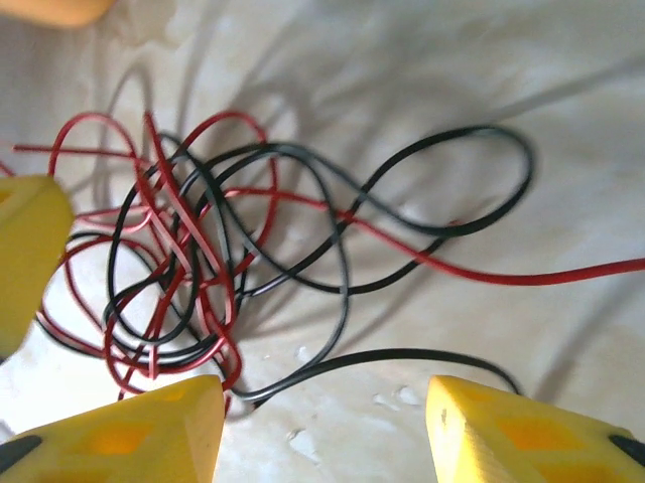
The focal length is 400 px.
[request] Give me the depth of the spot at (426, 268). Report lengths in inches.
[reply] 5.9 inches
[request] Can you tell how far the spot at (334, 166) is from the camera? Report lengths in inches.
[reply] 6.1 inches
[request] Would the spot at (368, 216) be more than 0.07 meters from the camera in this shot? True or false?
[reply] true
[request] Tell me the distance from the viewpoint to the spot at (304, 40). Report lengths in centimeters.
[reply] 15.9 centimeters
